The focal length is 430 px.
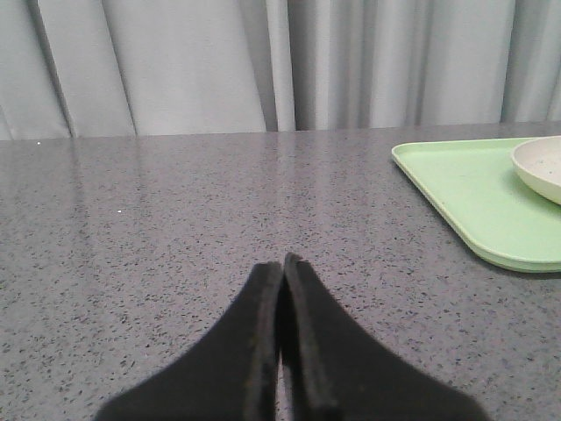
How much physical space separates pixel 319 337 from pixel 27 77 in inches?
26.39

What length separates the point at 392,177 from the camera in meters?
0.447

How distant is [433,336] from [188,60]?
0.507 m

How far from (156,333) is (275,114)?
465mm

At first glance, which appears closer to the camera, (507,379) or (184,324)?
(507,379)

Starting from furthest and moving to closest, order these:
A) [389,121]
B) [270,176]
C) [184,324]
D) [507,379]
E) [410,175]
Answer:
[389,121], [270,176], [410,175], [184,324], [507,379]

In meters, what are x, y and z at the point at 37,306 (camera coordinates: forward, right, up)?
(0.264, -0.149, -0.070)

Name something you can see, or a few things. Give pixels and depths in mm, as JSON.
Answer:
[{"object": "tray", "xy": [464, 192], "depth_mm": 399}]

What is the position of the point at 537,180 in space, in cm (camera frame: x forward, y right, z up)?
(35.0, 20.7, 0.9)

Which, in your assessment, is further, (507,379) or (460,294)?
(460,294)

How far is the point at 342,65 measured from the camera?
63.4 cm

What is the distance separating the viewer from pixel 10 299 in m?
0.272

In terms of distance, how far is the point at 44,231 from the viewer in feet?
1.183

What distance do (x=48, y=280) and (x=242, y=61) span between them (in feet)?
1.354

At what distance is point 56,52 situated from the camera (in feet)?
1.942

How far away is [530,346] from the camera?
219 millimetres

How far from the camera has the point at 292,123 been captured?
65.4 centimetres

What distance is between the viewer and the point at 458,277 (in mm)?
276
